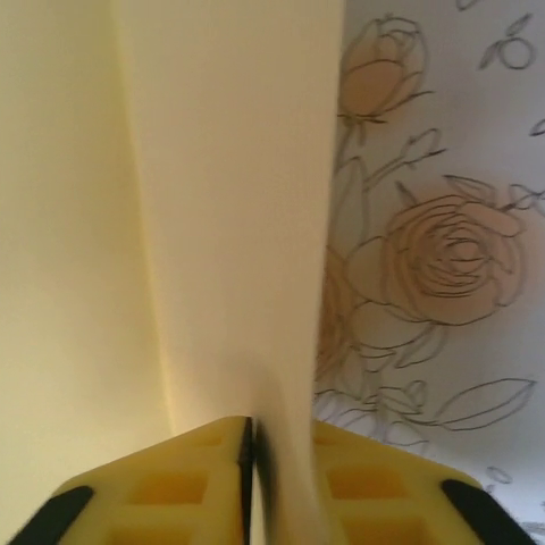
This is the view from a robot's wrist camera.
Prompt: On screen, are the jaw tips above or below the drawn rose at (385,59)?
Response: below

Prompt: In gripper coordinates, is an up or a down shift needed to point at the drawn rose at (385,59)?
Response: up

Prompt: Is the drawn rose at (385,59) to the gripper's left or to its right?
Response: right

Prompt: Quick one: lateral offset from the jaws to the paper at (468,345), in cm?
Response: right by 4.0

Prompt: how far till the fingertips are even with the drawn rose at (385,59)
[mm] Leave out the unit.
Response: 26

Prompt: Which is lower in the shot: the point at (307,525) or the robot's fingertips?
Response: the point at (307,525)

